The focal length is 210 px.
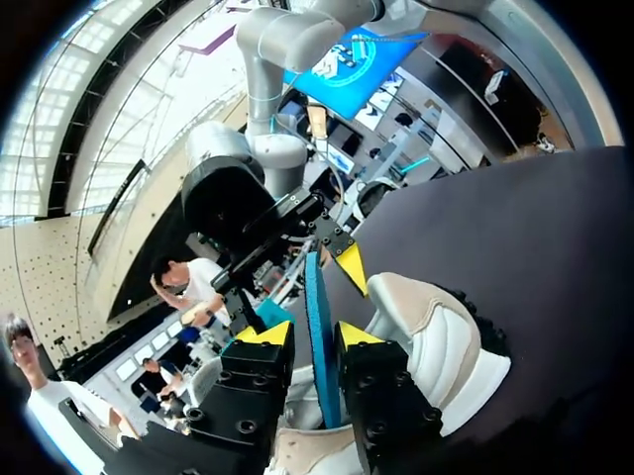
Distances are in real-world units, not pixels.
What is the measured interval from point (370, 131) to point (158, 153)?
226.29 inches

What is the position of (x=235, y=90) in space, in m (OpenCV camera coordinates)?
(-2.161, -4.121, 4.273)

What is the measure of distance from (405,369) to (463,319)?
0.175ft

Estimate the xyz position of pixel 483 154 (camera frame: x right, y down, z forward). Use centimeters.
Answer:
(150.5, -78.2, 129.0)

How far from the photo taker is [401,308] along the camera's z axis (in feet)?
0.31

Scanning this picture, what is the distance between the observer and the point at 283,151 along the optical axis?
0.32 m

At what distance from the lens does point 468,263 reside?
0.666 ft

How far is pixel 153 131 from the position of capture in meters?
3.88

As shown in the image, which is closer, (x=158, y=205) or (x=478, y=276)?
(x=478, y=276)

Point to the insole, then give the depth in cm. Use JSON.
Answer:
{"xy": [319, 337], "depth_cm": 9.2}

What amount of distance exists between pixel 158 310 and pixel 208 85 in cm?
668.3

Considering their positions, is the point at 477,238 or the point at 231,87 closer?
the point at 477,238

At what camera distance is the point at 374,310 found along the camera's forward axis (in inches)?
13.33

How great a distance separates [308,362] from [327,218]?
13.87 inches

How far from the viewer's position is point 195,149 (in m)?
0.24

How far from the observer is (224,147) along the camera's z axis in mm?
230

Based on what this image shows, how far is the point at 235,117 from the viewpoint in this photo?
462.9 cm

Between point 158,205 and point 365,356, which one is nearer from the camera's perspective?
point 365,356
